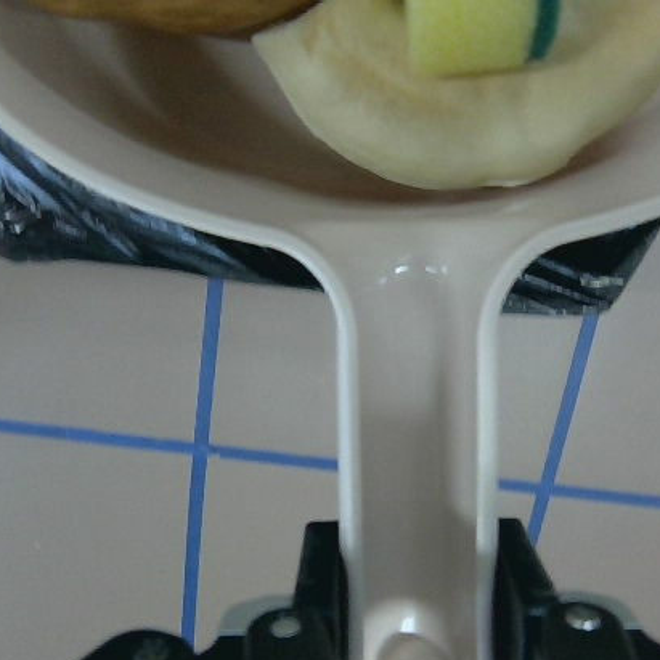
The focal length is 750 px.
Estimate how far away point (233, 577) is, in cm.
51.1
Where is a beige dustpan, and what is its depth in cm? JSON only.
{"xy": [416, 402], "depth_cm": 15.8}
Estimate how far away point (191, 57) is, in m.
0.208
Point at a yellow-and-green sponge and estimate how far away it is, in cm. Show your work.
Pixel: (477, 29)
Endpoints: (408, 38), (556, 38)
Span in the image = 556 − 408 = 148 px
True span ≈ 3.6 cm
Distance from the camera = focal length × true span / span in the image = 750 × 3.6 / 148 = 18.2 cm
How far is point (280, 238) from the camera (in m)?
0.162
